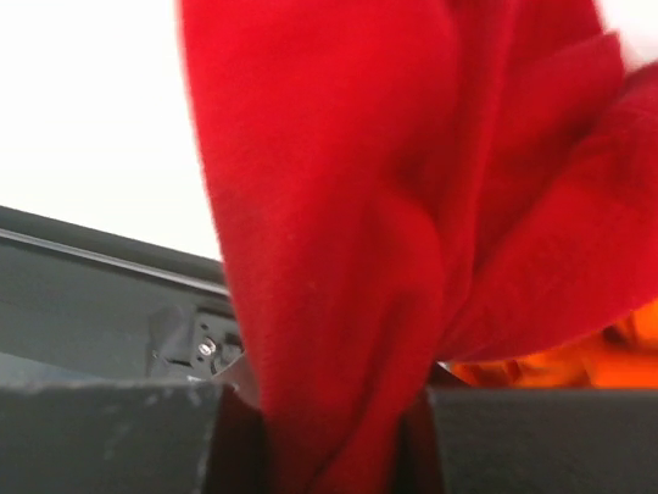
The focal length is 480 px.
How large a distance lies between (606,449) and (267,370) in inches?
2.37

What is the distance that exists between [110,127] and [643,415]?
374mm

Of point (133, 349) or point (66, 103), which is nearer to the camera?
point (66, 103)

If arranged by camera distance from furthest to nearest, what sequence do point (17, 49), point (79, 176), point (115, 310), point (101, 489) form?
point (115, 310) > point (79, 176) > point (17, 49) > point (101, 489)

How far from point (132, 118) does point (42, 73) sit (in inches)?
2.61

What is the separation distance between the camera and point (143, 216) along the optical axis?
0.378 m

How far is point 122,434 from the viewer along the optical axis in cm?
3.2

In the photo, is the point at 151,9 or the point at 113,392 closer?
the point at 113,392

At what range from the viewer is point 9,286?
1.391ft

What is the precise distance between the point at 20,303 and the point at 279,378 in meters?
0.446

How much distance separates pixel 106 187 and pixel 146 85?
0.090 metres

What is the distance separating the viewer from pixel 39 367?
471mm

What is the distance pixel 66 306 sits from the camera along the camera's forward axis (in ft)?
1.407

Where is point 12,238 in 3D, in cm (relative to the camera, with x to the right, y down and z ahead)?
(-26.5, -0.7, 40.0)

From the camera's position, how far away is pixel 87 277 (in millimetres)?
410

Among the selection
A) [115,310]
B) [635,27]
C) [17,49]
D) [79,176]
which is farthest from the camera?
[115,310]

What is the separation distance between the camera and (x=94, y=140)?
0.351 meters

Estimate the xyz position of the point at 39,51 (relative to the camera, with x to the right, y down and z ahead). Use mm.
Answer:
(-197, -132, 322)

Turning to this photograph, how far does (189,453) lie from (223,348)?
41.8cm

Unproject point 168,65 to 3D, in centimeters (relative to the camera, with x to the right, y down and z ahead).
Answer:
(-10.7, -12.2, 31.8)

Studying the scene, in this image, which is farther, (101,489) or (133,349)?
(133,349)

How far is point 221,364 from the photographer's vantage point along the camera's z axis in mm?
437

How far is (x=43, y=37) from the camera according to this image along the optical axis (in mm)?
317
